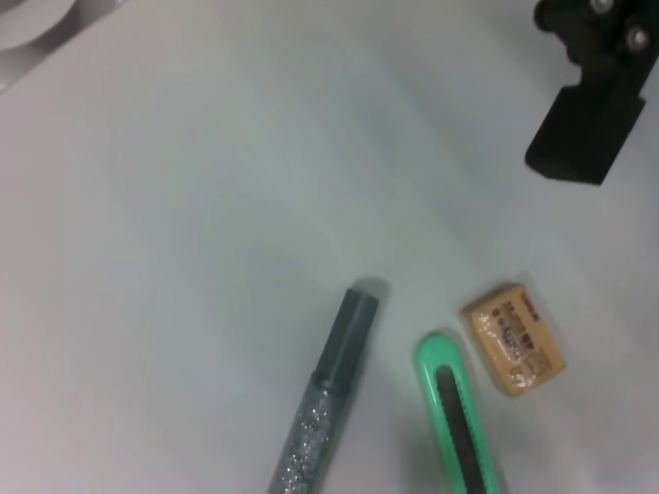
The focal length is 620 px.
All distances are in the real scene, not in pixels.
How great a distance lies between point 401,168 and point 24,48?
0.13m

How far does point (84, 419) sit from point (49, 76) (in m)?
0.11

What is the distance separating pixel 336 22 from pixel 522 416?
0.15m

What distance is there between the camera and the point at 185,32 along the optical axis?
0.671 ft

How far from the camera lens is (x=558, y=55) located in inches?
8.74

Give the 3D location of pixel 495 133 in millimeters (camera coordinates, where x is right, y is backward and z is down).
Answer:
(55, -217, -40)

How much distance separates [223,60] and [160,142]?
3.4 cm

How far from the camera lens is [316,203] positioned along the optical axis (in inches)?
8.18

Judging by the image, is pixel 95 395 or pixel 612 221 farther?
pixel 612 221

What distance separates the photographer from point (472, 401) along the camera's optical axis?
20.8cm

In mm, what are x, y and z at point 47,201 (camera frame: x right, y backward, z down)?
(-90, -197, -15)

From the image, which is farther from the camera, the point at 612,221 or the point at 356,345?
the point at 612,221

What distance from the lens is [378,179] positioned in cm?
21.1

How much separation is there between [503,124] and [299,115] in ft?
0.23

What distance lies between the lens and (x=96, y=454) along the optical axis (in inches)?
7.69

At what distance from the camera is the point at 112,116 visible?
0.657 feet

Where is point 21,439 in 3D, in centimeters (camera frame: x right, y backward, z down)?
(-9.7, -19.3, 5.9)

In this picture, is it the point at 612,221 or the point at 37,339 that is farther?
the point at 612,221

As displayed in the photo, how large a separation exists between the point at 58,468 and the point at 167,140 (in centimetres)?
10.8

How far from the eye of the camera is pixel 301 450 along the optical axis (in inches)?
7.61

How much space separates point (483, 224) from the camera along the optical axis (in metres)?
0.21
